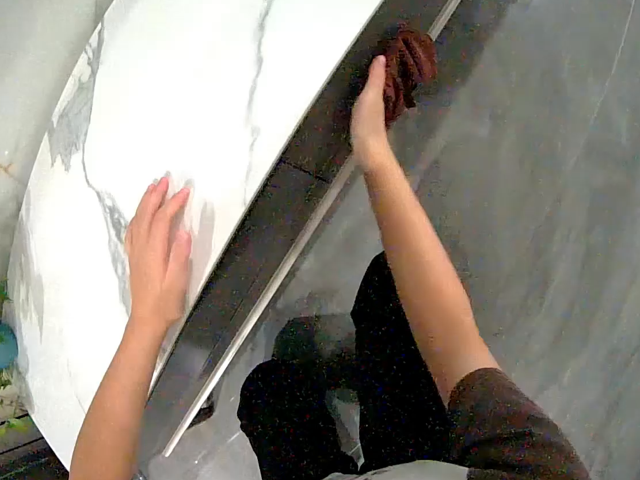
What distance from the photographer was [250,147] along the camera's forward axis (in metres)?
0.299

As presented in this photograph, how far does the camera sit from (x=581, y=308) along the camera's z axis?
0.531m

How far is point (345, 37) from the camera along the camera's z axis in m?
0.272

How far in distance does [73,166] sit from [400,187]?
16.38 inches

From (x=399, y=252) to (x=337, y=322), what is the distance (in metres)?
0.359

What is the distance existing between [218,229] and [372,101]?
197 mm

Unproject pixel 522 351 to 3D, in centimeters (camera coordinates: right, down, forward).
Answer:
(39.2, 21.7, 57.9)

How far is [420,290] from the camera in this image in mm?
338

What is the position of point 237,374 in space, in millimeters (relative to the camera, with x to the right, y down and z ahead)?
(-196, 323, 789)

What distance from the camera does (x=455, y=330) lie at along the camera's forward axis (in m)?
0.310

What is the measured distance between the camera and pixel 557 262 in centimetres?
56.3

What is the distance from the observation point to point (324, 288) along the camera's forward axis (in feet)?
2.367

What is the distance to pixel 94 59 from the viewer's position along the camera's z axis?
0.375m

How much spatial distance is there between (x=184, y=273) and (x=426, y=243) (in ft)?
0.765

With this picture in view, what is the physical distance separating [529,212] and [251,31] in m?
0.567

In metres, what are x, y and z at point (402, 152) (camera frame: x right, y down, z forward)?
(0.161, -0.170, 0.666)

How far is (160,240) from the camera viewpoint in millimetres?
296

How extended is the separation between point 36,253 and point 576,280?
3.097 feet
